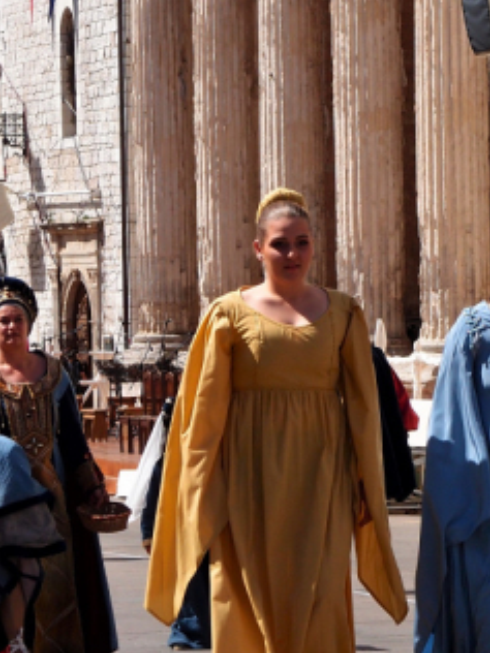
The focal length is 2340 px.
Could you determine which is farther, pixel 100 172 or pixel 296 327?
pixel 100 172

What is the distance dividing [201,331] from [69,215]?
32397 millimetres

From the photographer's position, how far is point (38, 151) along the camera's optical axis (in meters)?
42.3

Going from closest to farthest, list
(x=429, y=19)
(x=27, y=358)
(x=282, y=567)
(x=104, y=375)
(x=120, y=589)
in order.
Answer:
(x=282, y=567) < (x=27, y=358) < (x=120, y=589) < (x=429, y=19) < (x=104, y=375)

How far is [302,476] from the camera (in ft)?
25.1

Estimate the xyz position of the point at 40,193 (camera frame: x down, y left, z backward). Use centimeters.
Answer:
(-238, 366, -4189)

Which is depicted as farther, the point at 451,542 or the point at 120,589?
the point at 120,589

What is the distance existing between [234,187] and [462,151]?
7.44 m

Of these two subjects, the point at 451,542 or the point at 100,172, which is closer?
the point at 451,542

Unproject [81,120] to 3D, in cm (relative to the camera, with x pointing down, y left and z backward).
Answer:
(-351, 278, -3999)

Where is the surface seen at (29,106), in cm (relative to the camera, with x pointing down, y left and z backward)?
(-404, 395, -4309)

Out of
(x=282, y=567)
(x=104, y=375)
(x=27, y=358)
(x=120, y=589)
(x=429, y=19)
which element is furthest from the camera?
(x=104, y=375)

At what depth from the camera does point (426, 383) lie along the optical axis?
26.7 metres

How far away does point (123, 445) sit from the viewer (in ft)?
102

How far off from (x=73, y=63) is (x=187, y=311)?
277 inches

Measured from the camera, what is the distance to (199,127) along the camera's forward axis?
111 ft

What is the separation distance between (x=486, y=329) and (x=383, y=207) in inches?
822

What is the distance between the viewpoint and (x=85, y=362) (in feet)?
132

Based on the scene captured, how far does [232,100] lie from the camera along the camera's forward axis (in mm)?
33456

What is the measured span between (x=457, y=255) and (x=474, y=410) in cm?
1908

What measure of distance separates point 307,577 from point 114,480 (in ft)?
62.0

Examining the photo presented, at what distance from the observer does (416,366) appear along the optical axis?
88.1 feet

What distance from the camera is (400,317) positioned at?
28910mm
